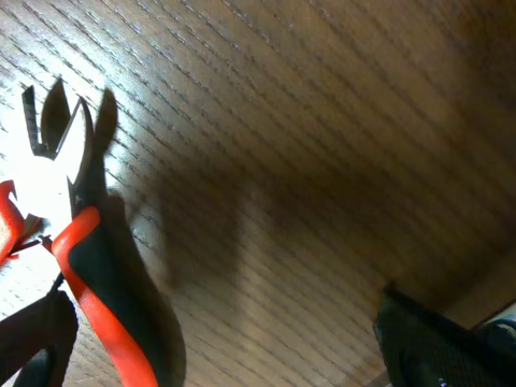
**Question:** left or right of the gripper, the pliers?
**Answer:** left

